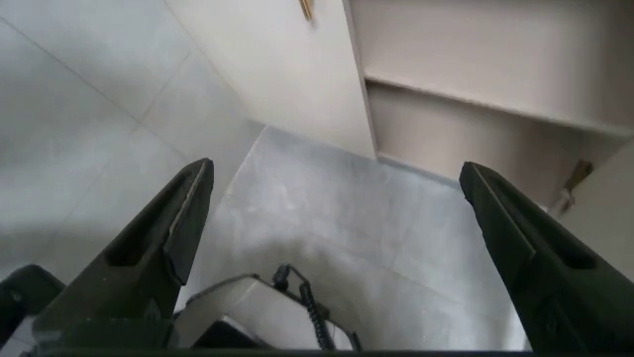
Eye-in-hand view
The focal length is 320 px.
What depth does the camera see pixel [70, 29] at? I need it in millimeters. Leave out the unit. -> 513
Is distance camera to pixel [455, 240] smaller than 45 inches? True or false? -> true
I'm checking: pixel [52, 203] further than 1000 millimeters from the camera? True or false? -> false
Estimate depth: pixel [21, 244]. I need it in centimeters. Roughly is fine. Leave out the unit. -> 59
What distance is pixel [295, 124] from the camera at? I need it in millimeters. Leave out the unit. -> 836
